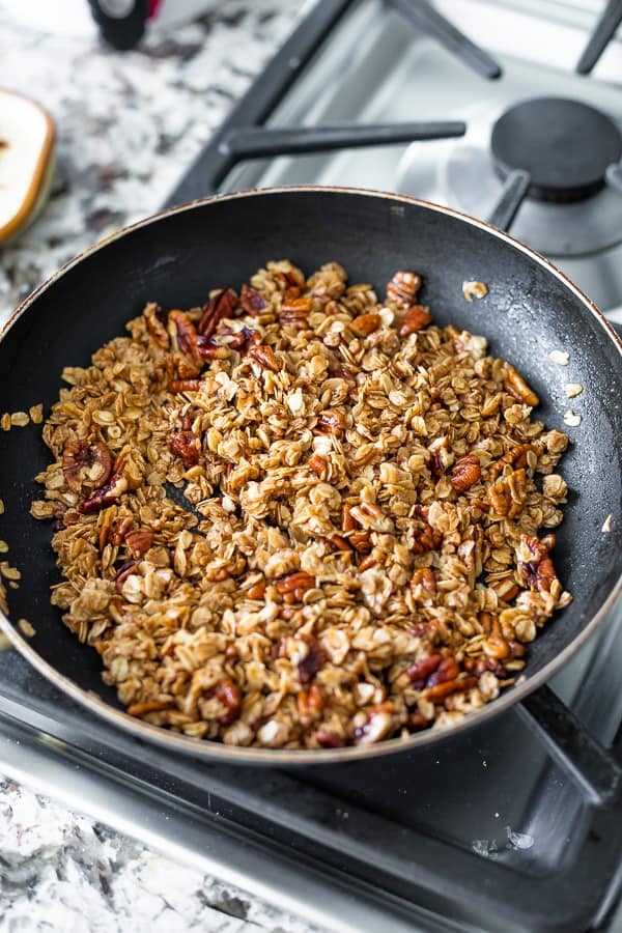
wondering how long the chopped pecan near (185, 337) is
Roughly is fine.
The true length of the chopped pecan near (185, 337), not its pixel size, is 3 cm.
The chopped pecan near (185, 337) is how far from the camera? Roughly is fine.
The chopped pecan near (185, 337) sits 64 cm from the camera.
